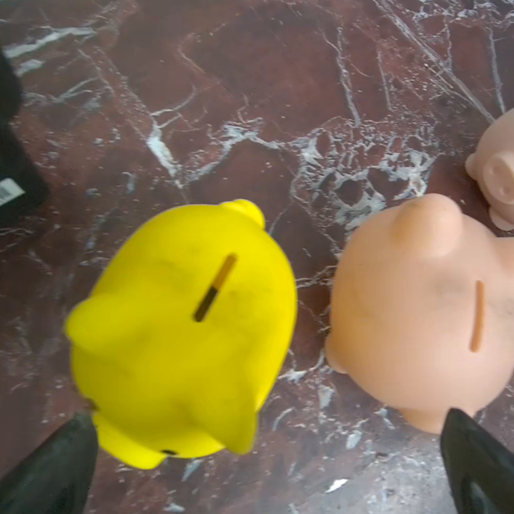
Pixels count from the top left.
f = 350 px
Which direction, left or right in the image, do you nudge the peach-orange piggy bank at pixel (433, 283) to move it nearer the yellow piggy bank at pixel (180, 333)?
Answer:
left
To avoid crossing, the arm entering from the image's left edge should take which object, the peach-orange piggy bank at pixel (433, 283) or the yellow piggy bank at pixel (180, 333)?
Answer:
the yellow piggy bank
